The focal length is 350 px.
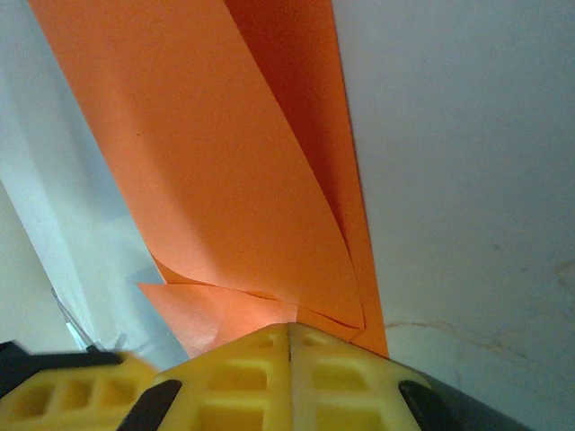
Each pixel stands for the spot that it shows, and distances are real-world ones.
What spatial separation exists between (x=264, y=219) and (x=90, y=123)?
0.102 meters

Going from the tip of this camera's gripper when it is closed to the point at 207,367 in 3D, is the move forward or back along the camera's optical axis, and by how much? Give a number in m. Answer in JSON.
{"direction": "back", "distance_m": 0.025}

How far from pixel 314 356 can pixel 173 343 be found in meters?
0.138

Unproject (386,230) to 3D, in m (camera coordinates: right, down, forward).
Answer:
(0.017, 0.003, 0.060)

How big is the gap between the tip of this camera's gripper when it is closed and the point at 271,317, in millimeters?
8

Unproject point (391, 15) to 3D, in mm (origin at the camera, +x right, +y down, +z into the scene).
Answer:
(14, -27, 47)

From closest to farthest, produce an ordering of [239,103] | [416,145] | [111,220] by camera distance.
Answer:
1. [416,145]
2. [239,103]
3. [111,220]

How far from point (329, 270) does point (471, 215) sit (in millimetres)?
32

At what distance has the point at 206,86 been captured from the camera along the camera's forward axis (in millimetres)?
78

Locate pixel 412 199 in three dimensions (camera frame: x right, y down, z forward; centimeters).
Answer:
(2.0, -0.2, 5.5)

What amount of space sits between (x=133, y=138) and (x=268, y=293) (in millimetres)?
68

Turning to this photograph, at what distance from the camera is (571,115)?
0.123 feet

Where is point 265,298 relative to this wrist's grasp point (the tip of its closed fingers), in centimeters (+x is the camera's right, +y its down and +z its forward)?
(-0.7, -1.1, 0.2)

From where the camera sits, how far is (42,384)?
0.111 m

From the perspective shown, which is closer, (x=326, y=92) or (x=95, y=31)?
(x=326, y=92)

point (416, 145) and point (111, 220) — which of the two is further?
point (111, 220)

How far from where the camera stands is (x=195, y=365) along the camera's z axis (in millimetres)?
69

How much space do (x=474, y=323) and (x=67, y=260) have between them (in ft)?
1.265

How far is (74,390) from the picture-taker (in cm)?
11.2

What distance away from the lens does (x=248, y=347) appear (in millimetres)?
77

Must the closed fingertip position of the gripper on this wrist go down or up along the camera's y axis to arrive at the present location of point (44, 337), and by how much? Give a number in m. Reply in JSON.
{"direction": "down", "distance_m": 0.193}

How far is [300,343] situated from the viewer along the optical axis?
78 mm

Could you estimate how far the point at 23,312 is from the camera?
2.021 ft

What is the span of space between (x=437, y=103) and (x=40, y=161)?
0.291m

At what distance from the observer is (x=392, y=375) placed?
0.065 metres

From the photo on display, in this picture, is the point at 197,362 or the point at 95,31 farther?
the point at 95,31

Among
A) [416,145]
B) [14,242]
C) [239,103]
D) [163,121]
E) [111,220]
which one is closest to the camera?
[416,145]
